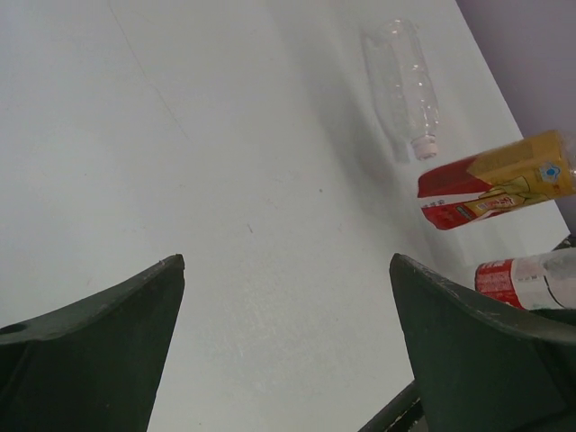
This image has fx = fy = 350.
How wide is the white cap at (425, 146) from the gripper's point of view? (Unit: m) roughly 0.029 m
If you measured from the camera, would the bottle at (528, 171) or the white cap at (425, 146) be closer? the bottle
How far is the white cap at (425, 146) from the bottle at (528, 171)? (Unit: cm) roughly 16.0 cm
